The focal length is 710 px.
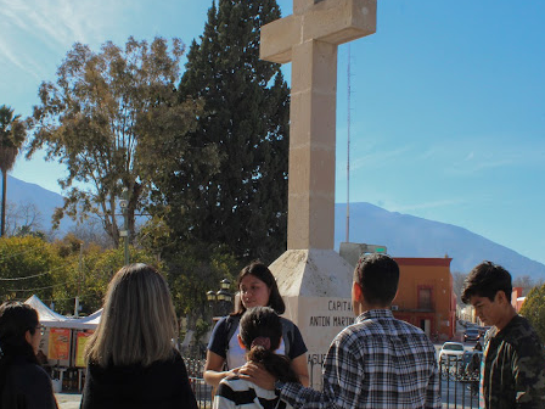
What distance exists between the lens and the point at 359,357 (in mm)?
3086

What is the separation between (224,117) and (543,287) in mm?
22429

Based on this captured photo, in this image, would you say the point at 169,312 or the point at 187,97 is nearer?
the point at 169,312

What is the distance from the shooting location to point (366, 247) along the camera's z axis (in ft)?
33.0

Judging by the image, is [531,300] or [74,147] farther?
[531,300]

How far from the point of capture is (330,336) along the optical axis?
7931mm

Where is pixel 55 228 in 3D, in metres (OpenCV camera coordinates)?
(-9.66, 1.06, 31.95)

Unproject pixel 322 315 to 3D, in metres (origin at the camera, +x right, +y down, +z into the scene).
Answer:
(0.56, 1.23, 7.85)

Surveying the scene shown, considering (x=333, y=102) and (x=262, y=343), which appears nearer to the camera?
(x=262, y=343)

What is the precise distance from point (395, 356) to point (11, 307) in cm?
187

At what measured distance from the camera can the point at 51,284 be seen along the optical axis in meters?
44.3

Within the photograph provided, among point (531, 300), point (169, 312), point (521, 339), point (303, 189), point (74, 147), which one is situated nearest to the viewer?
point (169, 312)

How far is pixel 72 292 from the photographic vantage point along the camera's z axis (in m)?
43.2

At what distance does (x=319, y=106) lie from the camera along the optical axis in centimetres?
838

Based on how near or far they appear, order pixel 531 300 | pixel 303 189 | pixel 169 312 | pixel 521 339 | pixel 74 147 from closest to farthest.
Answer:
pixel 169 312
pixel 521 339
pixel 303 189
pixel 74 147
pixel 531 300

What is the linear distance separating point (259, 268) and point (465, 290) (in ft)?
4.08

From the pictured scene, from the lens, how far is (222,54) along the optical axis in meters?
31.6

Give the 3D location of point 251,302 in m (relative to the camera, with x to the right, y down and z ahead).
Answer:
(-0.13, 0.59, 4.28)

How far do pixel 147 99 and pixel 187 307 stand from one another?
8.83m

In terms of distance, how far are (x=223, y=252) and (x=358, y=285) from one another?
2740cm

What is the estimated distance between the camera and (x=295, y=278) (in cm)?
788

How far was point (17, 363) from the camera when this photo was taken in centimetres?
336

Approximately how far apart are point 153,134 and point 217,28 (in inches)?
250
